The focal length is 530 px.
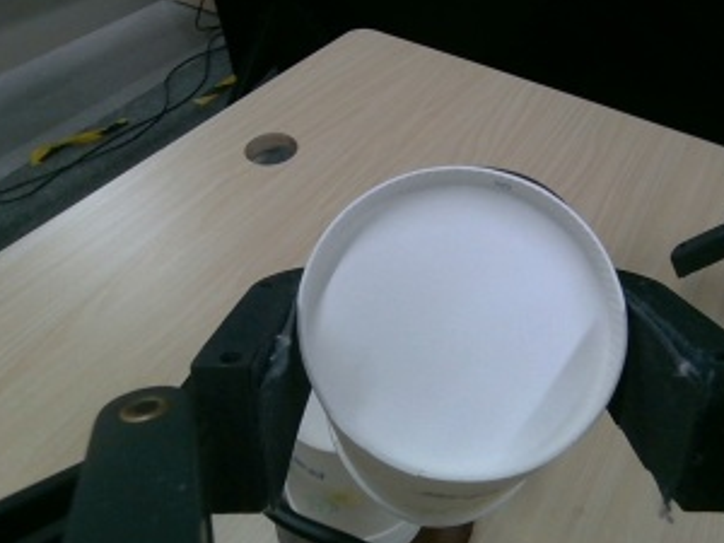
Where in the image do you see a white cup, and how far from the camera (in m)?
(464, 334), 0.085 m

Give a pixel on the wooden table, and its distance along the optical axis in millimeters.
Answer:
(85, 310), 389 millimeters

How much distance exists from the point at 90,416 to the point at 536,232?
0.330 meters

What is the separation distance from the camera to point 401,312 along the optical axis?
3.41 inches

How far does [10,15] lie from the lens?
135.6 centimetres

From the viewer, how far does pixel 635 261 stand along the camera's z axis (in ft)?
1.295

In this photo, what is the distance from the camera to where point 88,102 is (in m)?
1.740

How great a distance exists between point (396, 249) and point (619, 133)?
499mm

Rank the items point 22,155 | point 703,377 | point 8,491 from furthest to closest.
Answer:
point 22,155 → point 8,491 → point 703,377

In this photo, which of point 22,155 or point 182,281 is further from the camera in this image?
point 22,155

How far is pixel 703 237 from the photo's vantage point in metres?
0.317

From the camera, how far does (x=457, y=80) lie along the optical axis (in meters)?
0.570

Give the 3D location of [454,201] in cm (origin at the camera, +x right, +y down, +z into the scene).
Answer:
(1.6, -1.2, 9.1)

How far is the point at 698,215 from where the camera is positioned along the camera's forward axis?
1.392 feet

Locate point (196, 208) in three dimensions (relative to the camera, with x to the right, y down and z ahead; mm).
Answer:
(-138, -53, 453)

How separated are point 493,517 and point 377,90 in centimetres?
43.6

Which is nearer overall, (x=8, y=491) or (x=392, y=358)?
(x=392, y=358)

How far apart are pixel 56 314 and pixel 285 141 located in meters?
0.244

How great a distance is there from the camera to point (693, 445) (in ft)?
0.222
